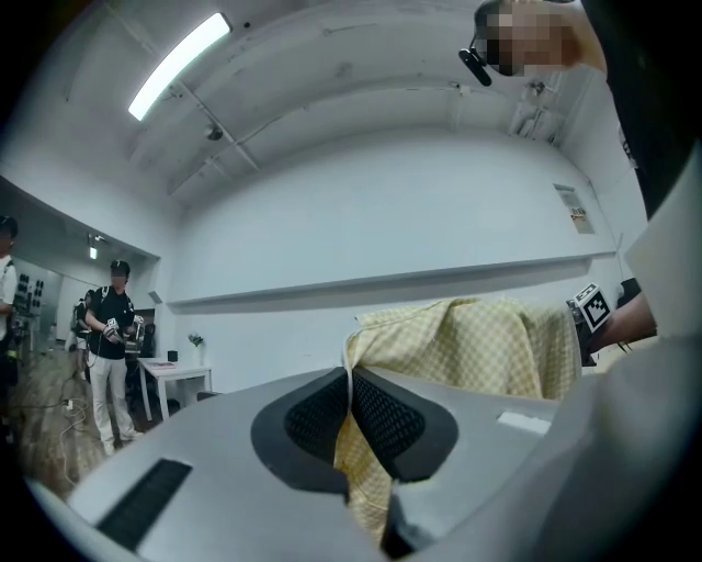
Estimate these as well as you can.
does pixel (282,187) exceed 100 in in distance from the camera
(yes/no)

no

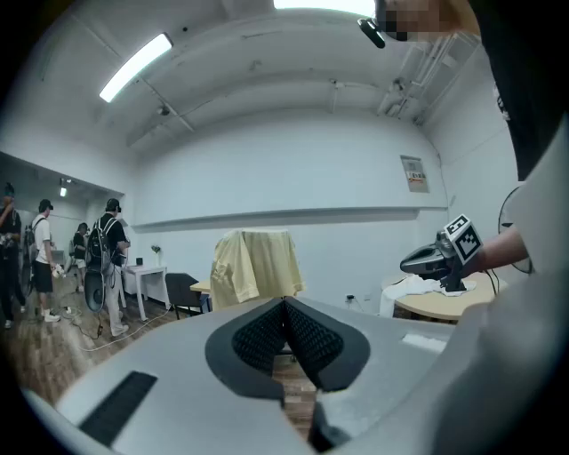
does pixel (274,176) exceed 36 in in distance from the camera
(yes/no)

yes

